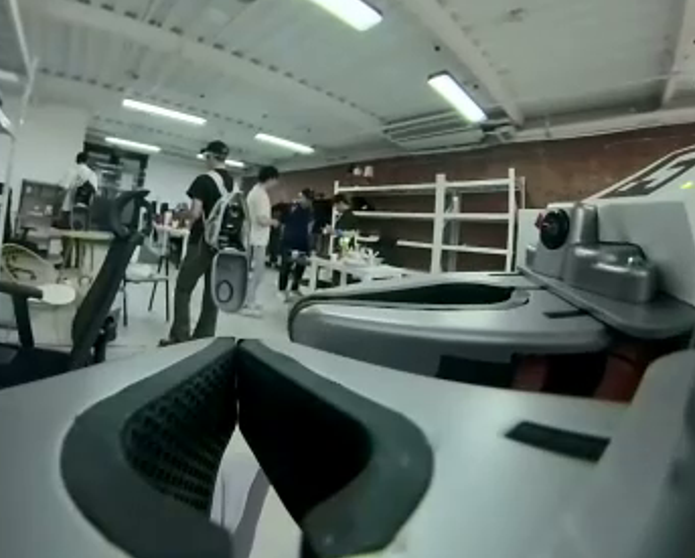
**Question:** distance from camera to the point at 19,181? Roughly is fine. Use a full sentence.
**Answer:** The range from the camera to the point at 19,181 is 279 cm.

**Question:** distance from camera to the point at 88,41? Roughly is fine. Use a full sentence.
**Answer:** The range from the camera to the point at 88,41 is 172 cm.

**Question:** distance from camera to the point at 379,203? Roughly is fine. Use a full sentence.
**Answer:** The range from the camera to the point at 379,203 is 516 cm.

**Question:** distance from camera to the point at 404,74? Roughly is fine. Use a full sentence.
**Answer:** The range from the camera to the point at 404,74 is 298 cm.

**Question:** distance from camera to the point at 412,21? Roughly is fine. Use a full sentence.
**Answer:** The range from the camera to the point at 412,21 is 206 cm.

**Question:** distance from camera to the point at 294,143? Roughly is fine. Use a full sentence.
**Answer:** The range from the camera to the point at 294,143 is 454 cm.

